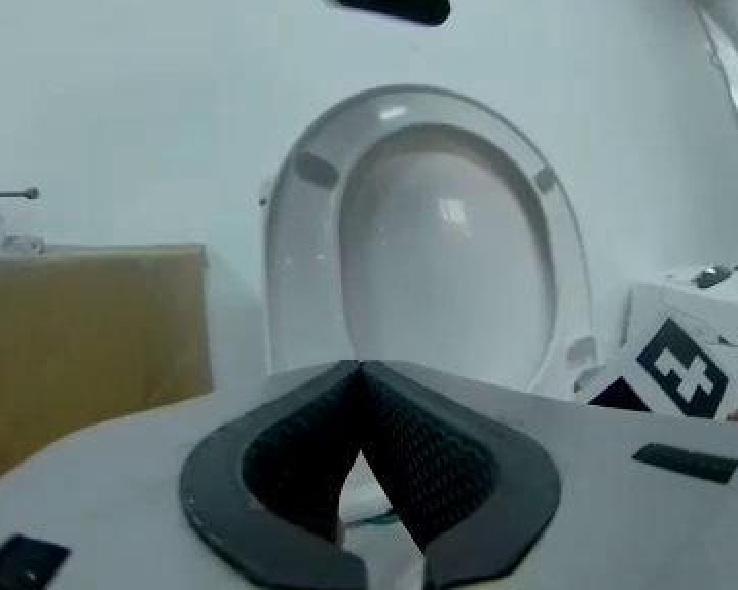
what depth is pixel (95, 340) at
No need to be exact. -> It's about 15 centimeters away.
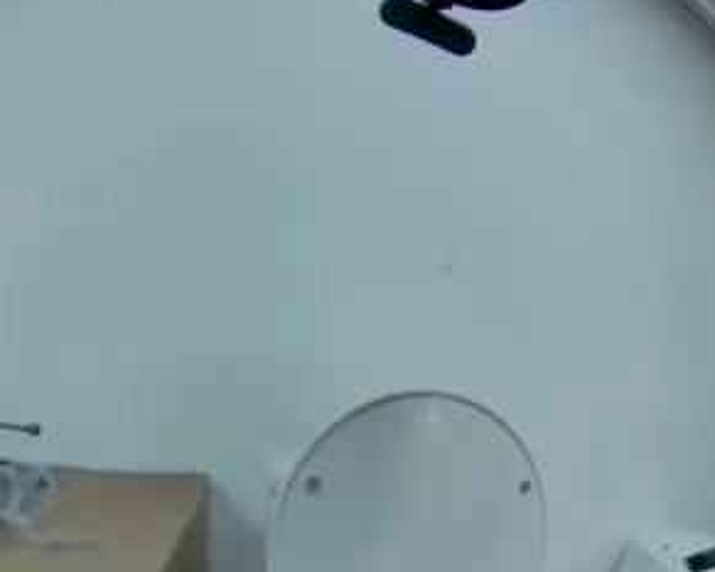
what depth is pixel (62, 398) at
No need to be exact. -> It's about 49 centimeters away.
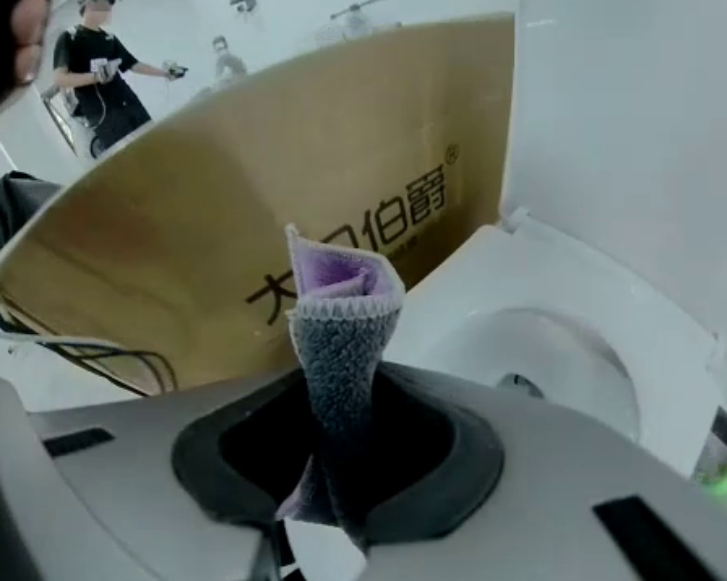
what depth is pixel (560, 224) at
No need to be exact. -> It's about 24 centimeters away.
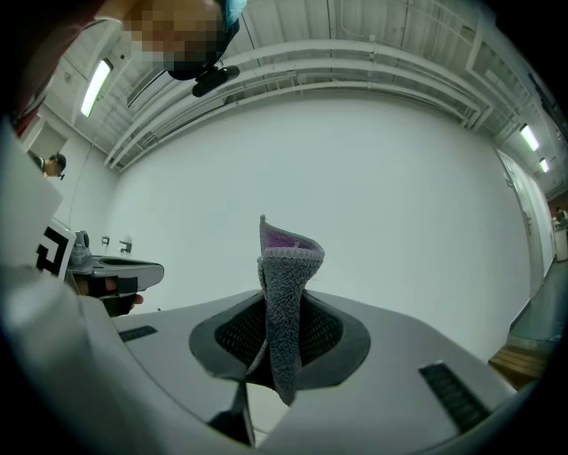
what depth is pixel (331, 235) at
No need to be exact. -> It's about 57 centimeters away.
